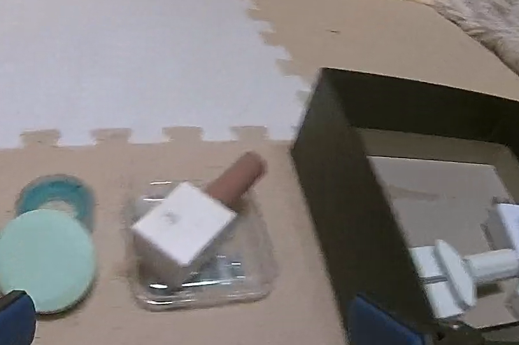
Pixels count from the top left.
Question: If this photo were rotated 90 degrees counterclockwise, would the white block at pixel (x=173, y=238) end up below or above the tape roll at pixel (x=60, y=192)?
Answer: above

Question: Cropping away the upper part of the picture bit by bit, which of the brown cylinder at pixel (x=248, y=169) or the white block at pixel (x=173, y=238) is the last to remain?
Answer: the white block

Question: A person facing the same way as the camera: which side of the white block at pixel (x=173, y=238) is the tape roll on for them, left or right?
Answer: left

